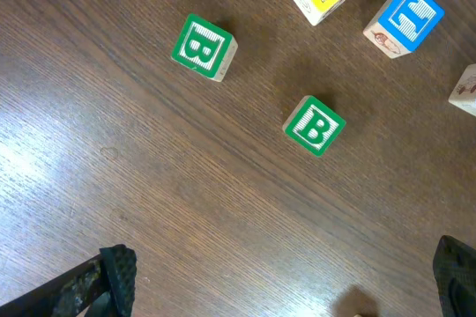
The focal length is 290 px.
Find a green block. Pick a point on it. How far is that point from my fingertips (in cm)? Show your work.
Where the fingertips would meet: pixel (273, 260), depth ≈ 9.5 cm
Green block: pixel (314, 126), depth ≈ 18.8 cm
Forward = object depth - fingertip depth = 18.8 - 9.5 = 9.3 cm
Right of the fingertips ≈ 2.6 cm
Down from the fingertips ≈ -5.5 cm
Straight-line distance = √(forward² + right² + down²) = √(9.3² + 2.6² + (-5.5)²) = 11.1 cm
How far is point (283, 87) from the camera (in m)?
0.213
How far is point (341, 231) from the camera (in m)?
0.236
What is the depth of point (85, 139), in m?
0.218
